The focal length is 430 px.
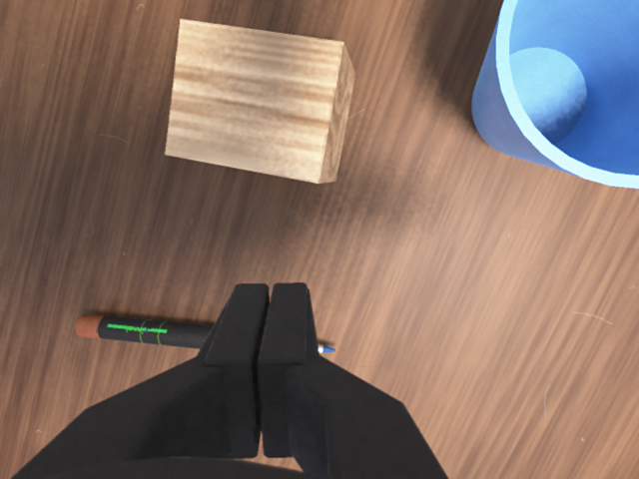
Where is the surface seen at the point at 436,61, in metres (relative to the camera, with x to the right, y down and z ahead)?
(0.054, -0.082, 0.198)

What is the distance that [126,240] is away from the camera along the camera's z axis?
23.8 centimetres

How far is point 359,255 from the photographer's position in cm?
21.7

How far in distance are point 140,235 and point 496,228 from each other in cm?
18.5

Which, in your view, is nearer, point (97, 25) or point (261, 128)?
point (261, 128)

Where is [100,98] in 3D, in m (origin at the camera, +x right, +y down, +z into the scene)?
(-0.116, -0.075, 0.228)

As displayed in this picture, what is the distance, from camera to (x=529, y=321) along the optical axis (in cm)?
20.8

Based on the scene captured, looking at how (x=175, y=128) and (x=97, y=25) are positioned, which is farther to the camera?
(x=97, y=25)

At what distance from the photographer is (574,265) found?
0.660ft

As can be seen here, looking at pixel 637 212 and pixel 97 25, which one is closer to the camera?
pixel 637 212

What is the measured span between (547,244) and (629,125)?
0.218ft

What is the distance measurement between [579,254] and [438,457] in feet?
0.411

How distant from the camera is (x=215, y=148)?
16.7 centimetres

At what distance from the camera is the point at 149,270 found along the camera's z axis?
0.782 ft

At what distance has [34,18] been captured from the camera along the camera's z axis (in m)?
0.227

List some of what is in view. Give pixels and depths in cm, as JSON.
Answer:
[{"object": "cup", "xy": [564, 87], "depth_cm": 18.7}, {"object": "marker", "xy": [148, 331], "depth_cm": 23.0}, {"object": "block", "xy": [260, 101], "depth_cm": 16.2}]

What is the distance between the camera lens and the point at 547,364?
210 millimetres

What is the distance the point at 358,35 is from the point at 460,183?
84mm
